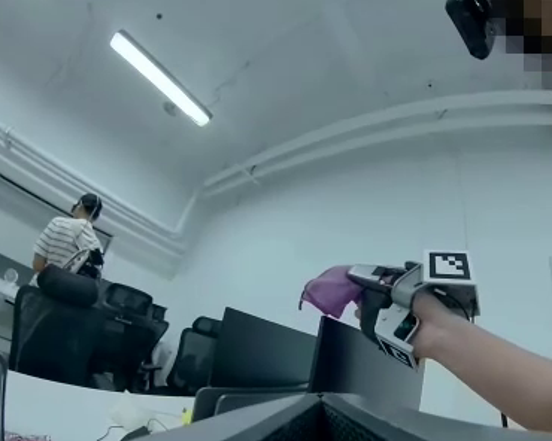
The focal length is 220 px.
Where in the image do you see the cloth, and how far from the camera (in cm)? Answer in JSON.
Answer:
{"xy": [330, 292], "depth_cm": 34.8}

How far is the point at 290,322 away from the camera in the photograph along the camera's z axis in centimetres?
165.8

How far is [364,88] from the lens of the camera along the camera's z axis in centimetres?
206.3

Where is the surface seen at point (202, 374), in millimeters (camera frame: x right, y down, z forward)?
(-754, 1375, 1768)

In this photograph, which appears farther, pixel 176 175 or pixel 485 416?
pixel 176 175

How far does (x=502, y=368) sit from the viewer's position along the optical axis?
0.341 ft

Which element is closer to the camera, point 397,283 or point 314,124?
point 397,283

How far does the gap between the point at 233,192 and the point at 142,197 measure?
51.78 inches

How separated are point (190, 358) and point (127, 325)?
88.8 cm

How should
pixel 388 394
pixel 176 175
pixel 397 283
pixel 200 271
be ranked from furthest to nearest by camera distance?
pixel 176 175 > pixel 200 271 > pixel 388 394 > pixel 397 283

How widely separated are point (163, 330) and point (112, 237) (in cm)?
155.5

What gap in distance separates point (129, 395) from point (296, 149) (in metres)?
2.329

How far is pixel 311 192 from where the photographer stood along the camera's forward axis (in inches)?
94.99

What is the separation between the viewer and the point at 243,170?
2.739 m

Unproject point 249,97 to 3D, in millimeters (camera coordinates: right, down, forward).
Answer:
(-322, -1405, 2591)

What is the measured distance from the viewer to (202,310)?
2551mm

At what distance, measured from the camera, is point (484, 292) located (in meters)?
0.885

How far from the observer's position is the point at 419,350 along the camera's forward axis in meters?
0.181
